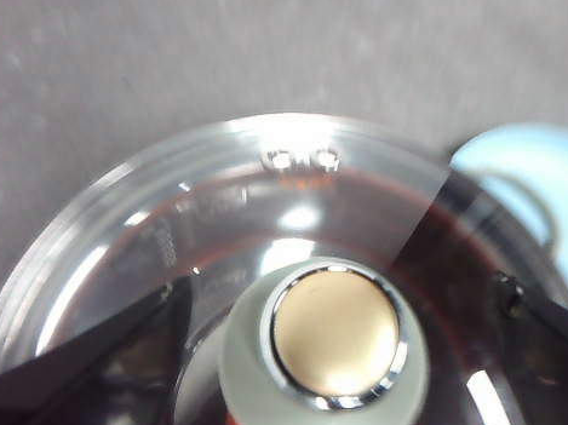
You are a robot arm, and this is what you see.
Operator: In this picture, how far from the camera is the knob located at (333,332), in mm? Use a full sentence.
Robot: The knob located at (333,332) lies at roughly 169 mm from the camera.
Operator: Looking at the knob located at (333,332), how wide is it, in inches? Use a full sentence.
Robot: The real-world width of the knob located at (333,332) is close to 1.5 in.
